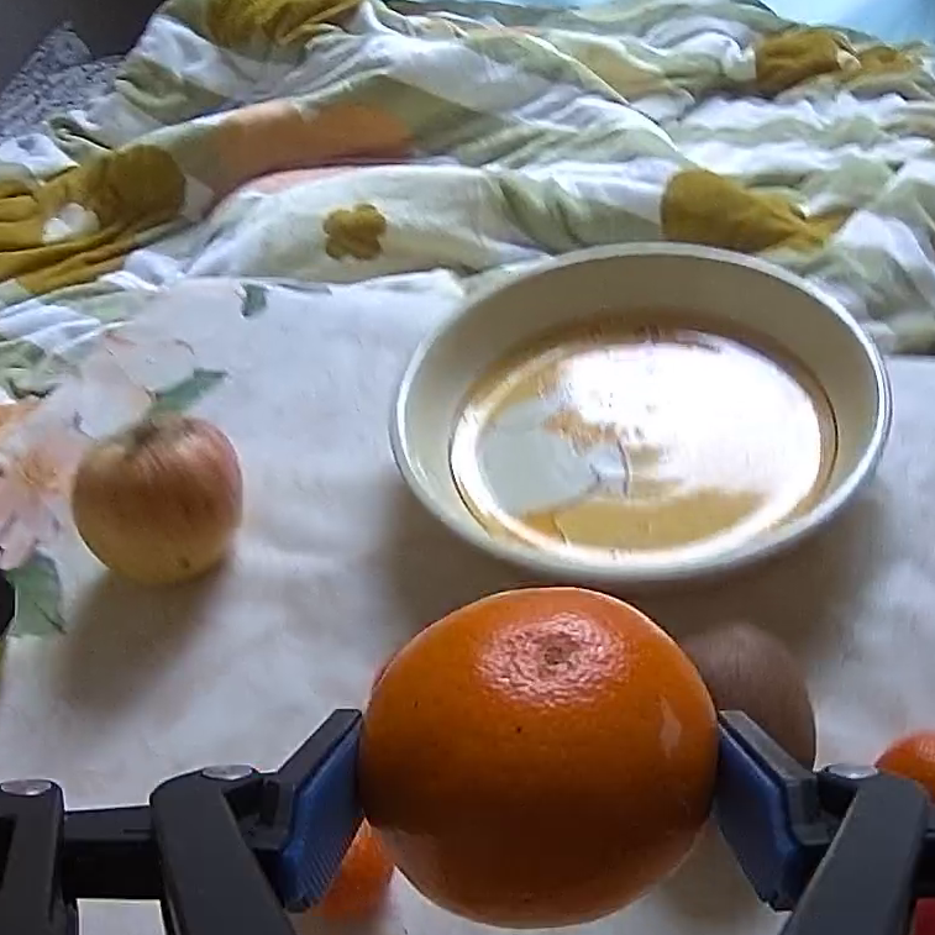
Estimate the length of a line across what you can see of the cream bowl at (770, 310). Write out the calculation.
Actual size ≈ 19.5 cm
Edges: (392, 437), (889, 390)
Size in pixels = √((889 - 392)² + (437 - 390)²) = 499 px
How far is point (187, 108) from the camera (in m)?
1.098
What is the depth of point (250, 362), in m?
0.468
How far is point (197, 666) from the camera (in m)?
0.336
